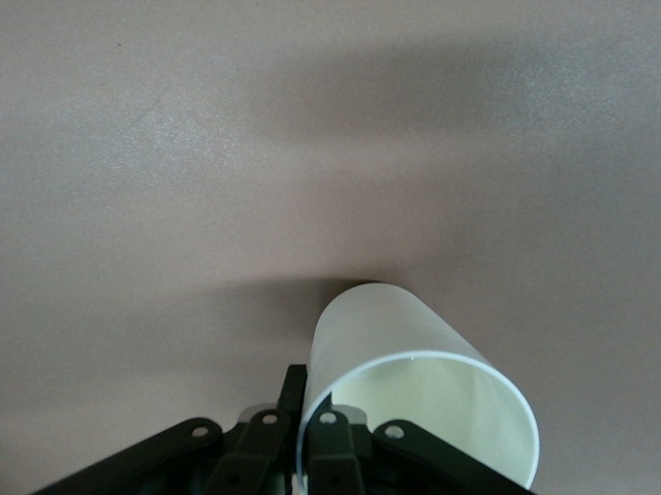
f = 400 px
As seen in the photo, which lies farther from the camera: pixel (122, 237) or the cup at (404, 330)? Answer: pixel (122, 237)
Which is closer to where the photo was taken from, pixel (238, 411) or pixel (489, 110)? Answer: pixel (489, 110)
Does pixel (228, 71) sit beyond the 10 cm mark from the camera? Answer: yes
